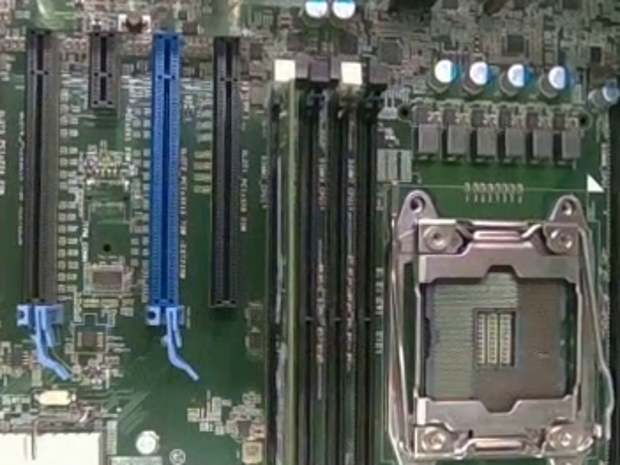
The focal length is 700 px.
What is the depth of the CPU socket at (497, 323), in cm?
24.7
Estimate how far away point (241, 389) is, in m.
0.240
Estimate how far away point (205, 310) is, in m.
0.239
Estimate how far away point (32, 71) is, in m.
0.226
